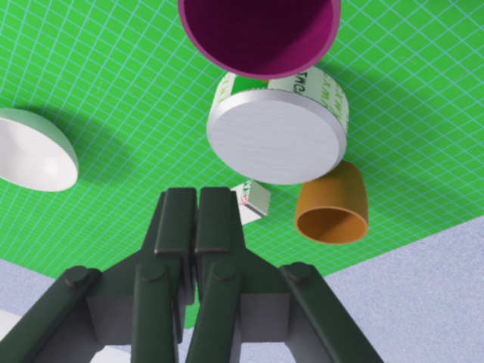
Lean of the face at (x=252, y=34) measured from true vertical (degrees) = 4
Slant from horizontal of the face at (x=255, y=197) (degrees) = 90
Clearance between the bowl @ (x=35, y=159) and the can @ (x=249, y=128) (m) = 0.12
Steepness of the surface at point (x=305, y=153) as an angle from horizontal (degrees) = 0
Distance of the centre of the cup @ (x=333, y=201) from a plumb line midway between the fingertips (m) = 0.19
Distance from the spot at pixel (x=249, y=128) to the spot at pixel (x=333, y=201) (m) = 0.08
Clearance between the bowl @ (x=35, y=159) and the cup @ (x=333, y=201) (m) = 0.17
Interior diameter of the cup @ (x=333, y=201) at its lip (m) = 0.05
